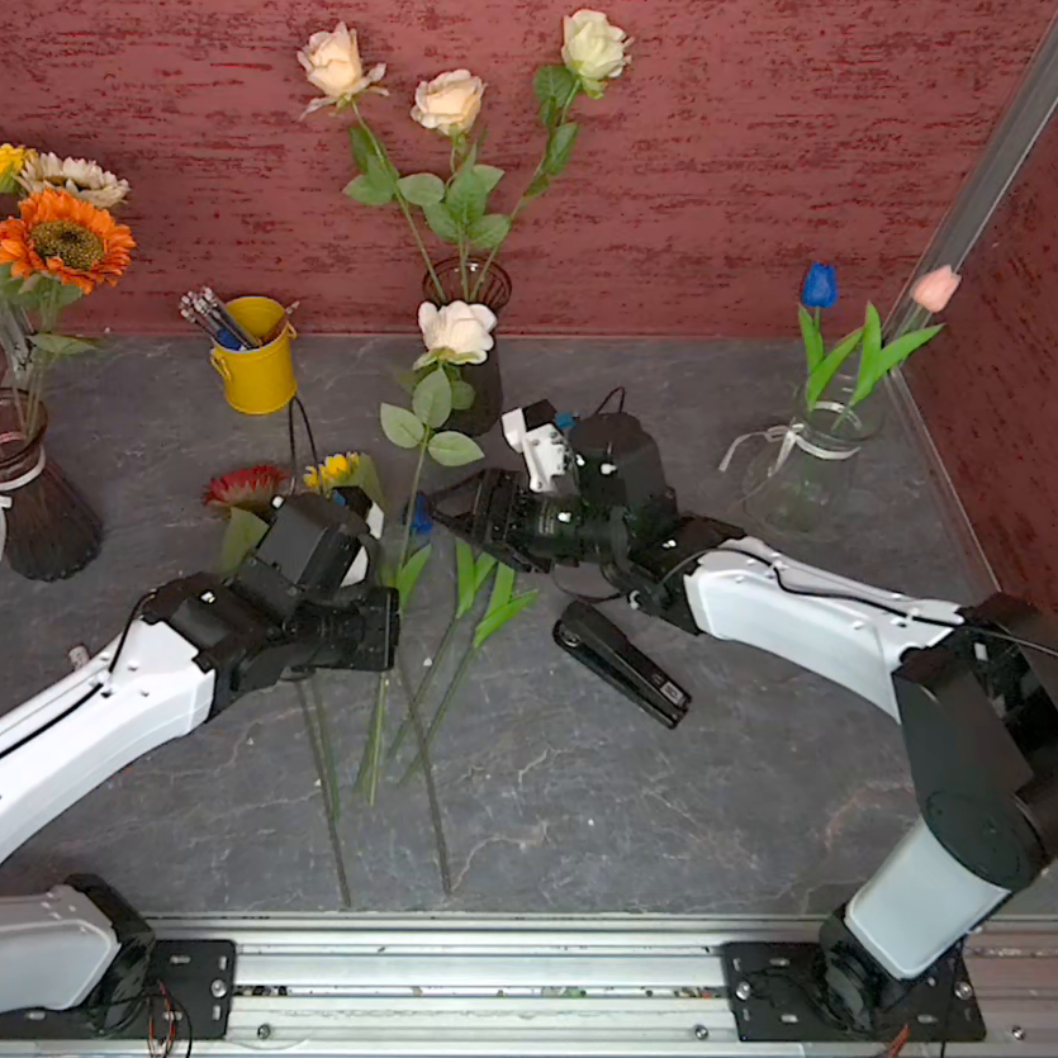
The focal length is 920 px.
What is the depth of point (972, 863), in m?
0.494
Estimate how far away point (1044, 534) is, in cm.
99.5
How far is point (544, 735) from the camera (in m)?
0.898
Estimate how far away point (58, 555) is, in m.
0.982
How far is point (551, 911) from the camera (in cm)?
80.5
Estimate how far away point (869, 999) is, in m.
0.660
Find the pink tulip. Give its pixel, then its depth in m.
(882, 351), 0.920 m
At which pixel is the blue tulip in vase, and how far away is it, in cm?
(819, 280), 88.2 cm
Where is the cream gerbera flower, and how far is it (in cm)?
(46, 170), 79.8 cm
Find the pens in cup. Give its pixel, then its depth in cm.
(202, 305), 102.4 cm
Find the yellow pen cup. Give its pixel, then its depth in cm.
(261, 379), 110.8 cm
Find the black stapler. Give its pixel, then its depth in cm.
(582, 630), 91.9 cm
